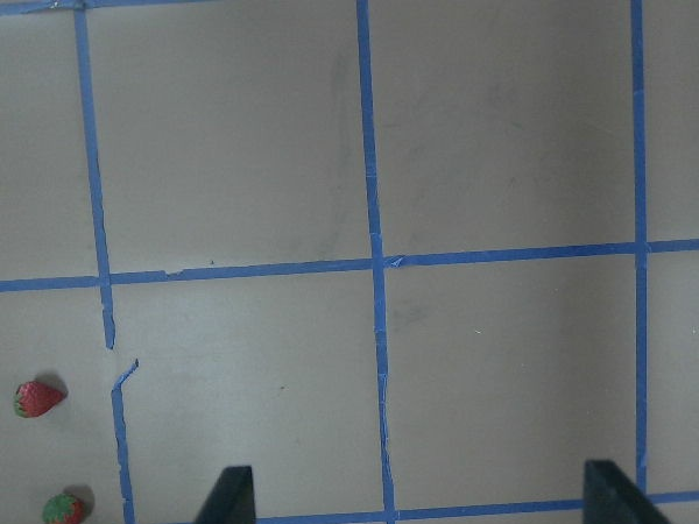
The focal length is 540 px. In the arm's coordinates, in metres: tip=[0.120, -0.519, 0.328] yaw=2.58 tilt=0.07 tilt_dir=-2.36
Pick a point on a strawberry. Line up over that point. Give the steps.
Strawberry: pixel (37, 398)
Going straight down, the gripper lands at: (386, 332)
Error right in the picture ~ -0.306 m
Error up in the picture ~ -0.049 m
Picture right, in the arm's axes = (cos(yaw), sin(yaw)) = (cos(2.58), sin(2.58)) = (-0.846, 0.533)
Picture up, in the arm's axes = (-sin(yaw), cos(yaw)) = (-0.533, -0.846)
Move = error right * picture right + error up * picture up = -0.306 * (-0.846, 0.533) + (-0.049) * (-0.533, -0.846) = (0.285, -0.122) m
Target = tip + move = (0.120, -0.519) + (0.285, -0.122) = (0.405, -0.641) m
Length of the move = sqrt(0.285**2 + (-0.122)**2) = 0.310 m
Lined up before the move (within 0.02 m)? 0.310 >= 0.02, so no
